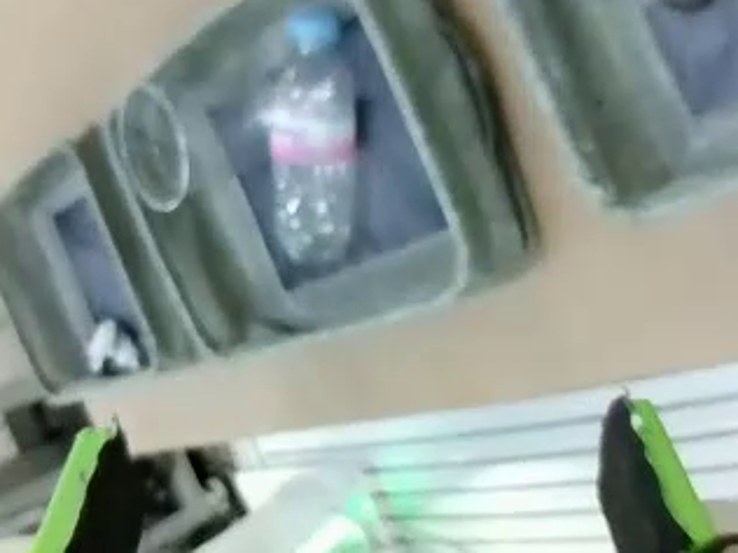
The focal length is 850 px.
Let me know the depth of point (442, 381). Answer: I'd estimate 611 mm.
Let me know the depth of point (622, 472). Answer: I'd estimate 129 mm.
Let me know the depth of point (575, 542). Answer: I'd estimate 766 mm.
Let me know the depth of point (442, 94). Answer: I'd estimate 478 mm.
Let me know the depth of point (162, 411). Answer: I'd estimate 893 mm.
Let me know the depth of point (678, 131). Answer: I'd estimate 426 mm.
